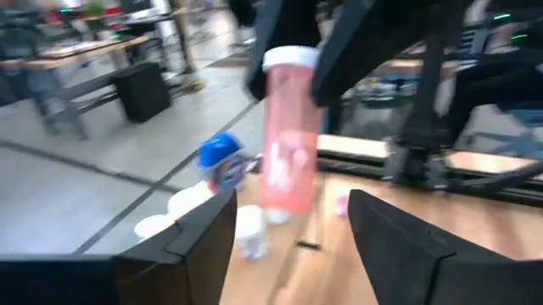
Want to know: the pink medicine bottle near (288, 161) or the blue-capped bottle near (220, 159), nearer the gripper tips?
pink medicine bottle
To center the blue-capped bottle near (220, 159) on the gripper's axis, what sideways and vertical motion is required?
left: 0.087 m, down: 0.086 m
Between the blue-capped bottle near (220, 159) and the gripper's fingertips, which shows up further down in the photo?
the gripper's fingertips
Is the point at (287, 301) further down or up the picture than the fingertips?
down
